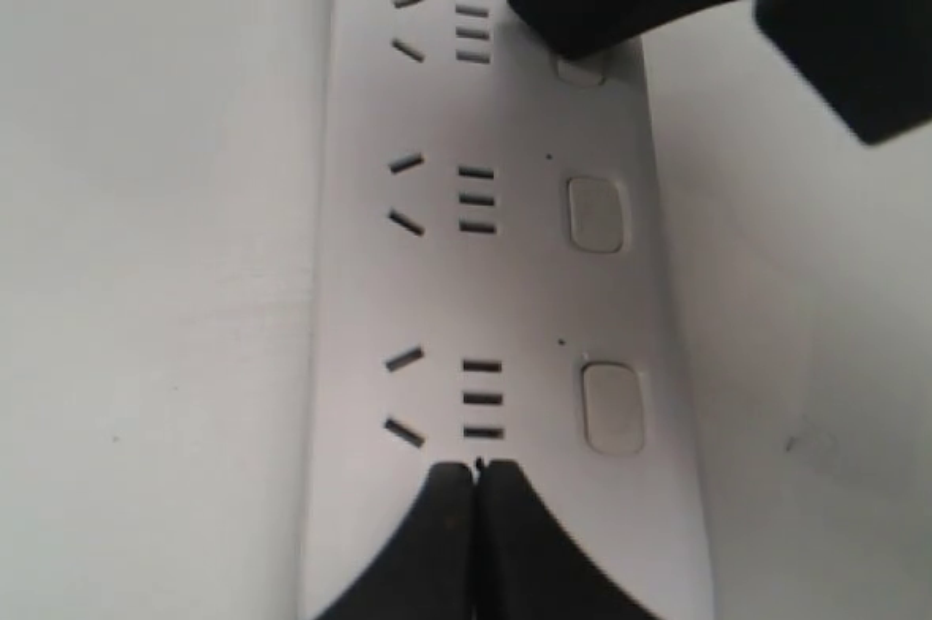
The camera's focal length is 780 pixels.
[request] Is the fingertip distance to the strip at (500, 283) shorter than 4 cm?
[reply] no
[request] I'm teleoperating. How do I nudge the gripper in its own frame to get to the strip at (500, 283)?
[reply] 0.5 cm right, 3.0 cm up and 4.4 cm forward
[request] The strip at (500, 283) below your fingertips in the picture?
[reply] no
